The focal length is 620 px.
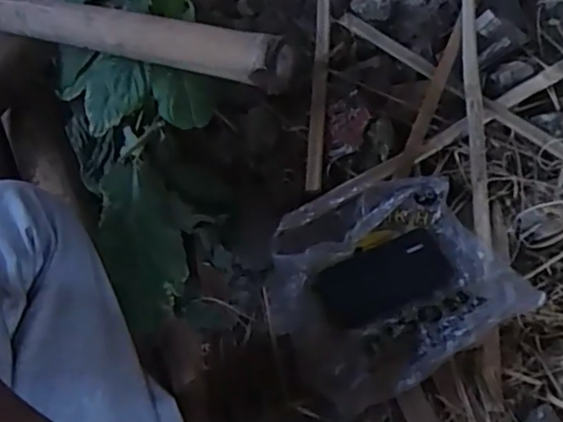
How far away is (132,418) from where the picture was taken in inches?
22.29

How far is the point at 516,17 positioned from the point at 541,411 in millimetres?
654

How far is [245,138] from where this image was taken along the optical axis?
93.8 centimetres

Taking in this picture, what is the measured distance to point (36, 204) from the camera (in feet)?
1.902

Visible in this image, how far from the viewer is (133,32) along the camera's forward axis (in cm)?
69.8

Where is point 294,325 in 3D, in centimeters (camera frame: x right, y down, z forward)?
(1.5, 14.1, 77.5)

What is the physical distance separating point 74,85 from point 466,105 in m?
0.557

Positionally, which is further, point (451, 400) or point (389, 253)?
point (389, 253)

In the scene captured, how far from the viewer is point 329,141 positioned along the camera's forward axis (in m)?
0.920

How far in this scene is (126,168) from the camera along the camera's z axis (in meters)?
0.677

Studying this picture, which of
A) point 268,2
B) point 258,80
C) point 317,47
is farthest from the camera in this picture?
point 268,2

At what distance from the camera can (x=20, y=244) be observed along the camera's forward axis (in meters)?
0.540

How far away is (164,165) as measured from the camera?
745 mm

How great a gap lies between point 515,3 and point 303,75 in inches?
15.53

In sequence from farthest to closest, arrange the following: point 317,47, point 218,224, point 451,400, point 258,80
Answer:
point 317,47 → point 218,224 → point 451,400 → point 258,80

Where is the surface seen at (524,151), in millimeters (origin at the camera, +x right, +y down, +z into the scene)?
(351, -86, 916)

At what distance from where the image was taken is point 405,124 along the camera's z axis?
93.4 centimetres

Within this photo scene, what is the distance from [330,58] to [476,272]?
41.5 cm

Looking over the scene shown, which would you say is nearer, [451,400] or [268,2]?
[451,400]

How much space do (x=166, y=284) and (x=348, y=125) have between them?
390mm

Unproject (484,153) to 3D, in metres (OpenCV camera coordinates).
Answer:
(0.290, -0.083, 0.908)

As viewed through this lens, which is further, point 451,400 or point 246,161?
point 246,161

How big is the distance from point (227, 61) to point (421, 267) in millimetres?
376
